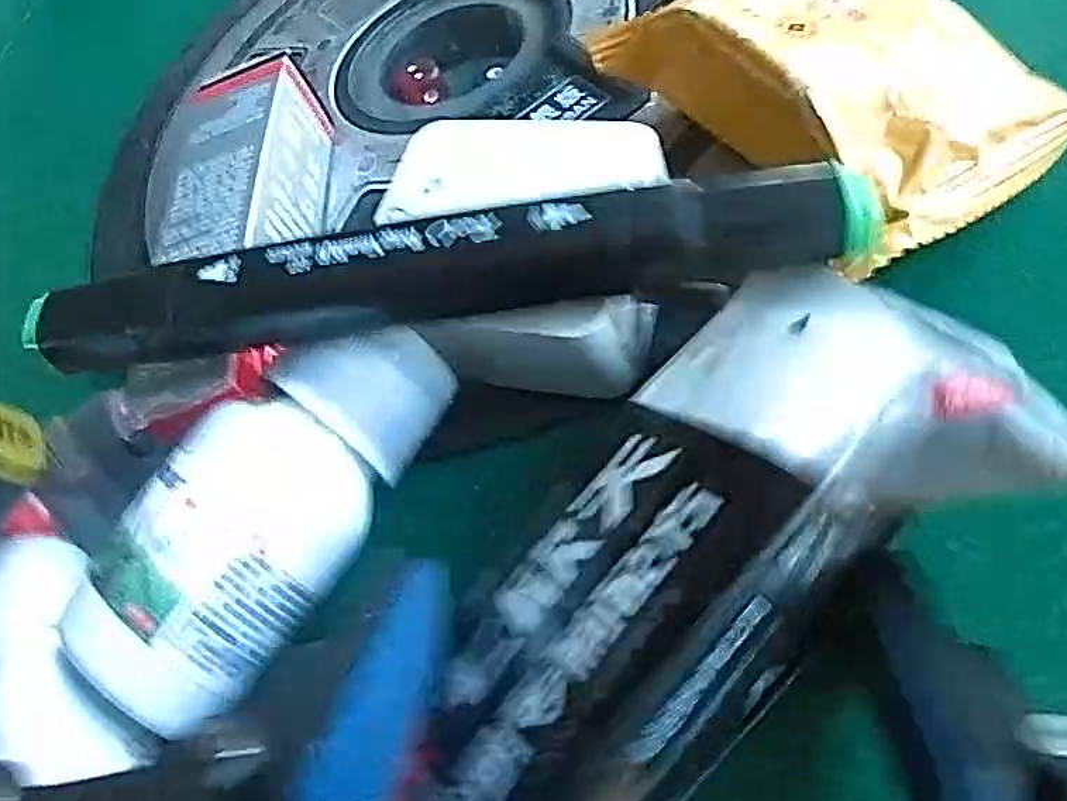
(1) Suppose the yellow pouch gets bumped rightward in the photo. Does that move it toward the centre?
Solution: No
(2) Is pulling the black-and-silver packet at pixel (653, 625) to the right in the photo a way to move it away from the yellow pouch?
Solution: No
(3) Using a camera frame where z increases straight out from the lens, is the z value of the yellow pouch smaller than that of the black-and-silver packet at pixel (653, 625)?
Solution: No
